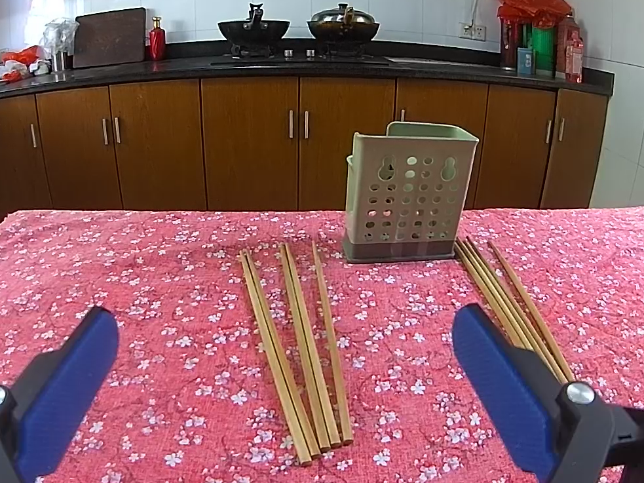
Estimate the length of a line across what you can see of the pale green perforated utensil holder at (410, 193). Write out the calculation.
Actual size ≈ 14.5 cm
Opposite edges: (405, 260), (415, 122)
Size in pixels = √((415 − 405)² + (260 − 122)²) = 138 px
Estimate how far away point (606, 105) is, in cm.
140.7
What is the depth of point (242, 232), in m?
0.464
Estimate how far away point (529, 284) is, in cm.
35.4
